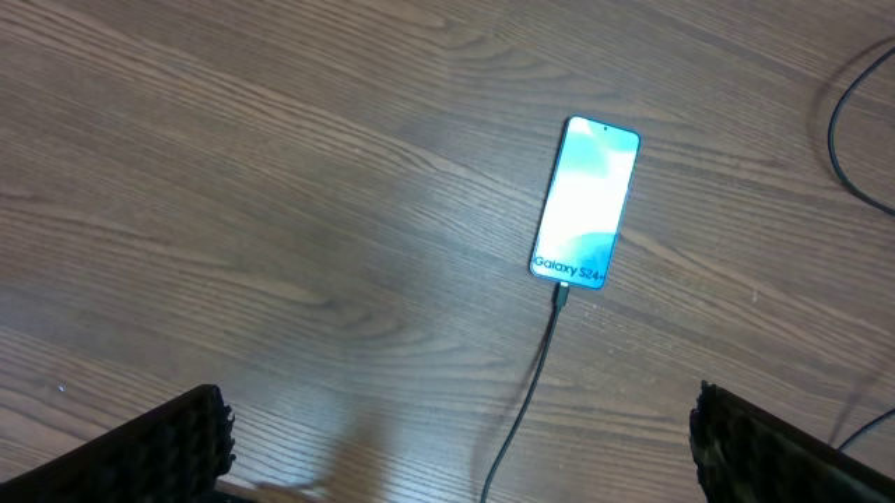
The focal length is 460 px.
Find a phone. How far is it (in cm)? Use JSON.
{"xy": [597, 147], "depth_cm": 43.2}
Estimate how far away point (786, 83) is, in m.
0.457
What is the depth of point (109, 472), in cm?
6.1
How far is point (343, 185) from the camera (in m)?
0.420
